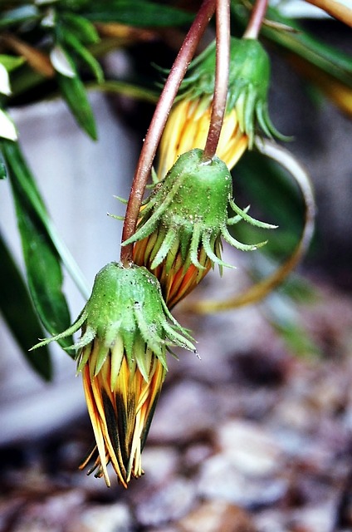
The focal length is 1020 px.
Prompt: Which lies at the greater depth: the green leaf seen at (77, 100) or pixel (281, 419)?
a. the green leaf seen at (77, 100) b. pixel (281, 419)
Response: b. pixel (281, 419)

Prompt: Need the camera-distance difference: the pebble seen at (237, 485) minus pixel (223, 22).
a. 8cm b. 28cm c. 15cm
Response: a. 8cm

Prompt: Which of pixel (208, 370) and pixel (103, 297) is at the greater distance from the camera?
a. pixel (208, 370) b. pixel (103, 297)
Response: a. pixel (208, 370)

